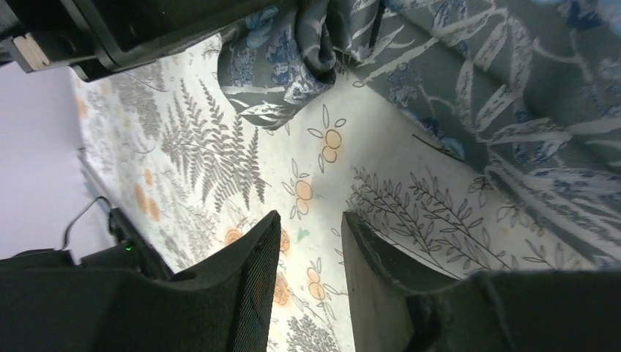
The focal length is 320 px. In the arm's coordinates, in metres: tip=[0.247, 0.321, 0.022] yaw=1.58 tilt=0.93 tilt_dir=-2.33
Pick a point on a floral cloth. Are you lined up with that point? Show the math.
Floral cloth: pixel (496, 70)
Going straight down, the gripper lands at: (334, 209)
Gap right in the image ≈ 0.070 m
Gap up in the image ≈ 0.063 m
Image right, in the arm's axes = (cos(yaw), sin(yaw)) = (cos(1.58), sin(1.58)) = (-0.009, 1.000)
Image up, in the arm's axes = (-sin(yaw), cos(yaw)) = (-1.000, -0.009)
Move = gap right · image right + gap up · image up = 0.070 · (-0.009, 1.000) + 0.063 · (-1.000, -0.009) = (-0.064, 0.069) m
Goal = tip + move = (0.247, 0.321) + (-0.064, 0.069) = (0.183, 0.390) m
Length of the move = √((-0.064)² + 0.069²) = 0.094 m
Lined up (within 0.02 m)? 0.094 ≥ 0.02, so no
